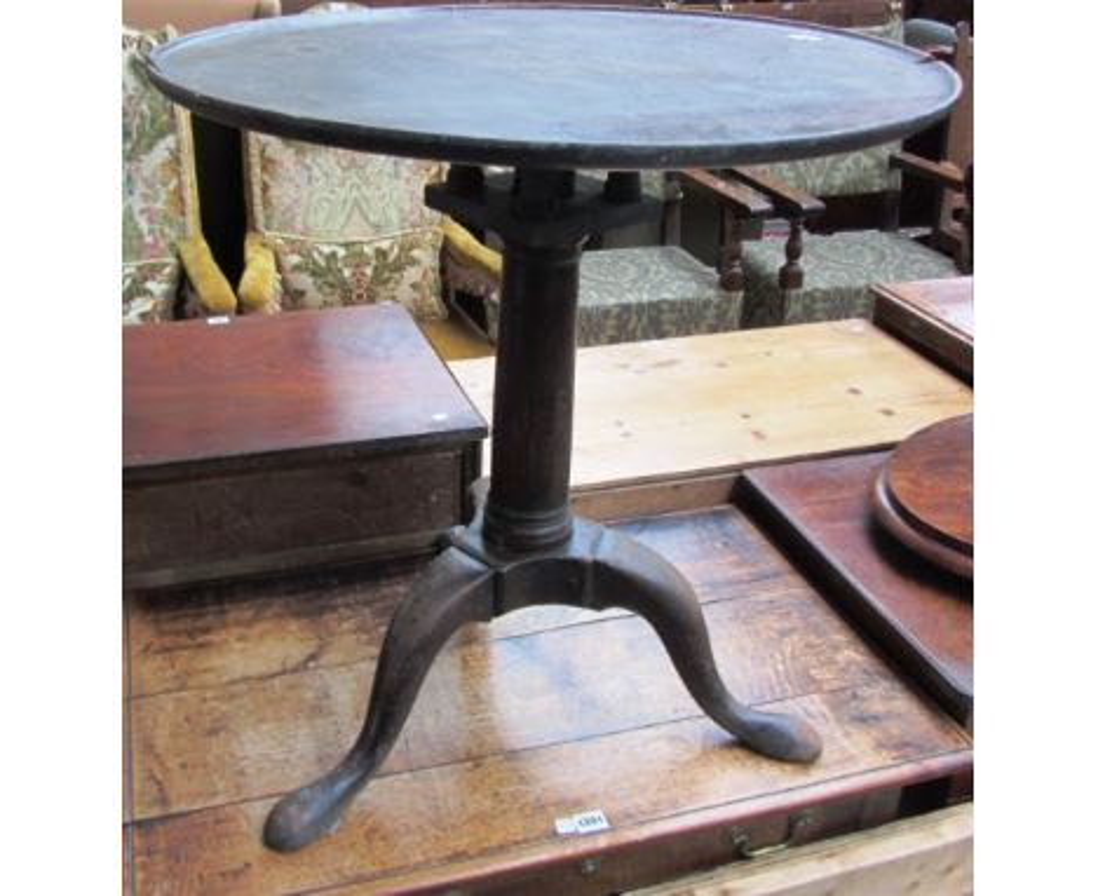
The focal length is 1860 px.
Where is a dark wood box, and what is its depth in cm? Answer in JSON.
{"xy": [287, 446], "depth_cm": 187.0}
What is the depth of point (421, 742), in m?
1.788
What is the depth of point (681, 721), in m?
1.830
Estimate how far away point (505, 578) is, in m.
1.730
